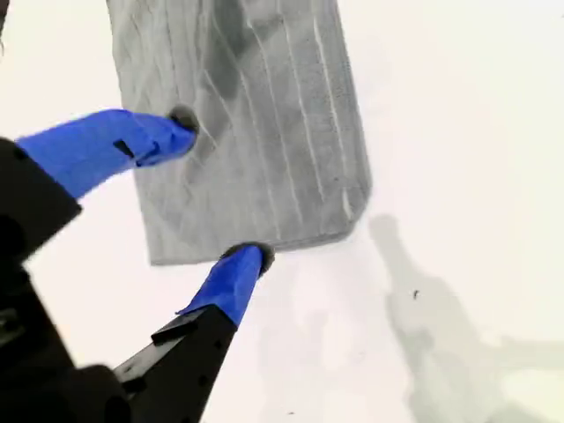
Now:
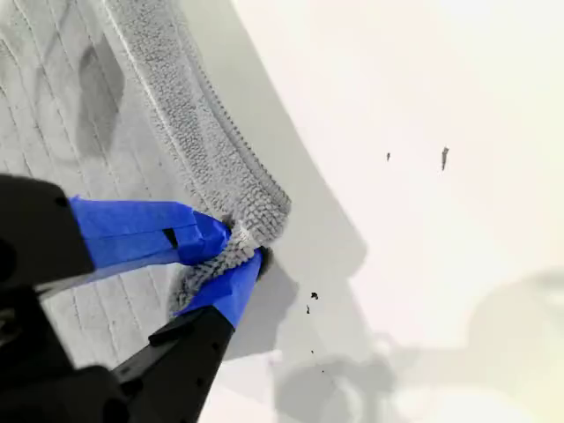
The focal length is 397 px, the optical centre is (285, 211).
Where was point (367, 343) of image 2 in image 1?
out of view
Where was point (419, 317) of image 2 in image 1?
out of view
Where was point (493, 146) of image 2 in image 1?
out of view
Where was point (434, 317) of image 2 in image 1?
out of view
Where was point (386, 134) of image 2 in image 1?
out of view
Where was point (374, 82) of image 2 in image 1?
out of view
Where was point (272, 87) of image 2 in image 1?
out of view
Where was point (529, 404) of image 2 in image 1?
out of view
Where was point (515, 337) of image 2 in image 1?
out of view
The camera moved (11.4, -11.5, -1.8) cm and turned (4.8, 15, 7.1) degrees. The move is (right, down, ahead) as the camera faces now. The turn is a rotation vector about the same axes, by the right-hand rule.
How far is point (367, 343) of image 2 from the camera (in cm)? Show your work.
Match in image 1: out of view, so can't triangulate
Estimated depth ~ 19.2 cm
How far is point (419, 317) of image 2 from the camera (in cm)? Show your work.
Match in image 1: out of view, so can't triangulate
Estimated depth ~ 18.0 cm
